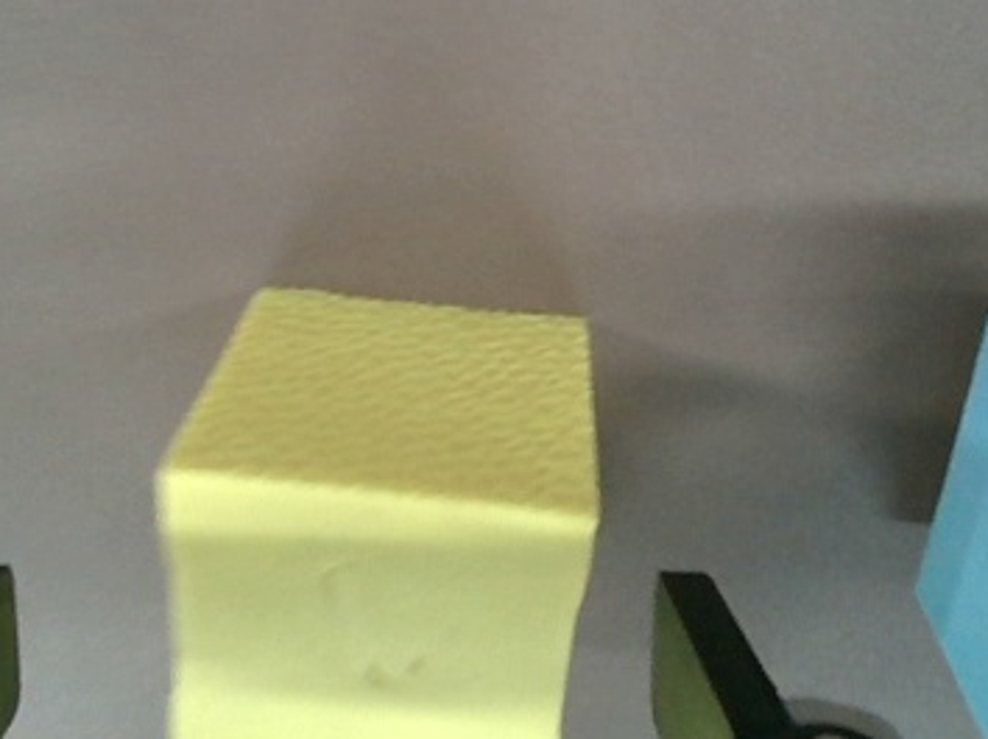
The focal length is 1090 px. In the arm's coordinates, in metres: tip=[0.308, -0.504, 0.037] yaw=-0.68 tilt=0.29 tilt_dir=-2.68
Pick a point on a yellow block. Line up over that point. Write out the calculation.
Yellow block: at (380, 559)
Spot straight below the gripper: (334, 632)
Offset right in the picture ≈ 0.009 m
Offset up in the picture ≈ 0.020 m
Picture right, in the arm's axes = (cos(yaw), sin(yaw)) = (cos(-0.68), sin(-0.68)) = (0.778, -0.629)
Picture up, in the arm's axes = (-sin(yaw), cos(yaw)) = (0.629, 0.778)
Move = offset right × picture right + offset up × picture up = 0.009 × (0.778, -0.629) + 0.020 × (0.629, 0.778) = (0.020, 0.010) m
New position = tip + move = (0.308, -0.504) + (0.020, 0.010) = (0.328, -0.494) m
Distance to move = √(0.020² + 0.010²) = 0.022 m
Lined up before the move (within 0.02 m)? 0.022 ≥ 0.02, so no
